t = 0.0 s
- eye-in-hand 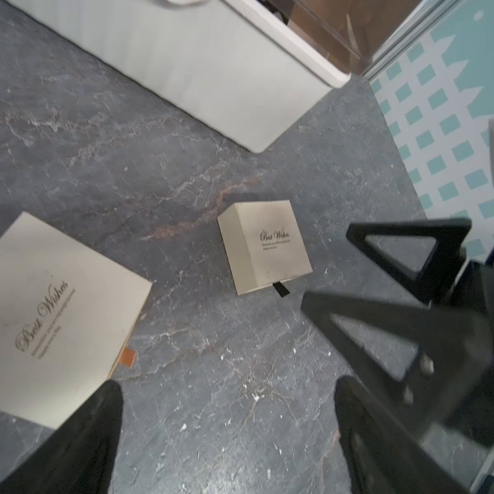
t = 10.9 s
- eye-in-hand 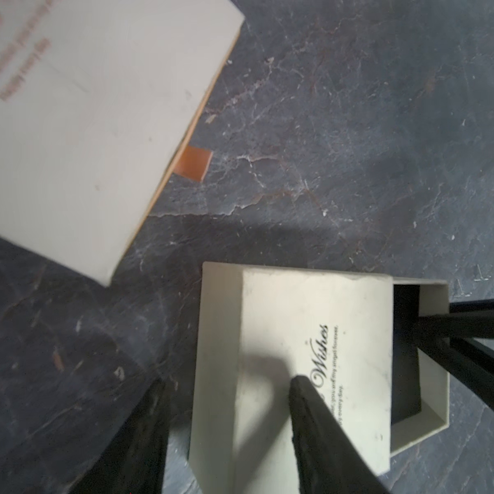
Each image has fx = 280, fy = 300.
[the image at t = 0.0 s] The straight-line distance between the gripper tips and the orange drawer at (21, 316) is 131mm.
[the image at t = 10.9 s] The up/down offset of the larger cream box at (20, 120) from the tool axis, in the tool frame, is 82mm up.
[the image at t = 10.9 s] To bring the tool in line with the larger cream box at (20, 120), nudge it left.
